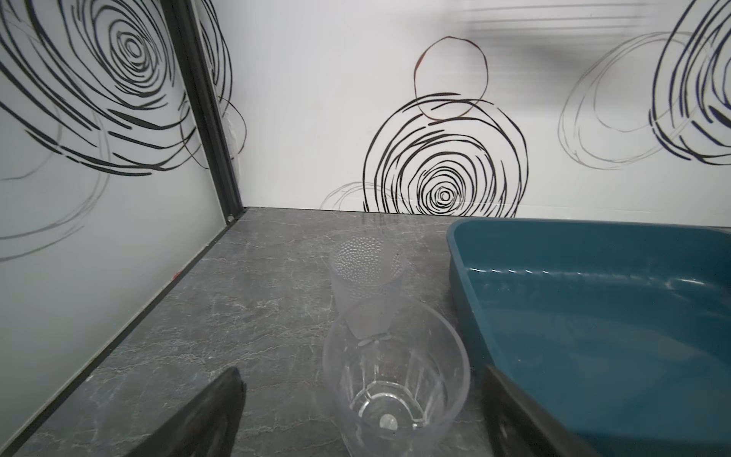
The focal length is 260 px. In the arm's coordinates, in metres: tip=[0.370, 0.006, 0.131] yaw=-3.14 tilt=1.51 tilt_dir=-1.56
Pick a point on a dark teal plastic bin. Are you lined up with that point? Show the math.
Dark teal plastic bin: pixel (595, 307)
Where the gripper would land if lowered straight down: below the picture
Error right in the picture ≈ 0.263 m
Error up in the picture ≈ 0.150 m
Picture right, in the arm's axes = (cos(yaw), sin(yaw)) = (cos(-3.14), sin(-3.14)) = (-1.000, -0.002)
Picture up, in the arm's axes = (-sin(yaw), cos(yaw)) = (0.002, -1.000)
Move = error right · picture right + error up · picture up = 0.263 · (-1.000, -0.002) + 0.150 · (0.002, -1.000) = (-0.263, -0.151) m
Target = tip + move = (0.370, 0.006) + (-0.263, -0.151) = (0.107, -0.145) m
Length of the move = √((-0.263)² + (-0.151)²) = 0.303 m
Lined up (within 0.02 m)? 0.303 ≥ 0.02, so no
